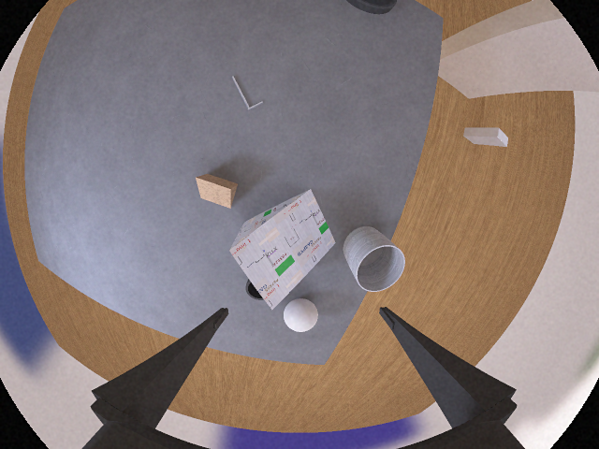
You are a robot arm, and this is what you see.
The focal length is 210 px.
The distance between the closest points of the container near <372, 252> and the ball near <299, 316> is 3in.
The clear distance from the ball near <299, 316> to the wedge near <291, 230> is 2in.
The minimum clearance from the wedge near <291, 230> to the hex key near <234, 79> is 5in.
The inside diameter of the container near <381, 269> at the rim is 3in.
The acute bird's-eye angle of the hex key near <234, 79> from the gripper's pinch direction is 65°.
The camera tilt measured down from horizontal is 70°.
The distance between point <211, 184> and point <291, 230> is 5in.
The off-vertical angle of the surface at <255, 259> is 49°.
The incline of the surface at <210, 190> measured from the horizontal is 48°.
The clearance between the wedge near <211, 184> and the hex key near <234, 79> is 4in.
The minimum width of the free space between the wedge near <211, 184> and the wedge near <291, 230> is 1in.
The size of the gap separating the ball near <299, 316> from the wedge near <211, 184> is 7in.
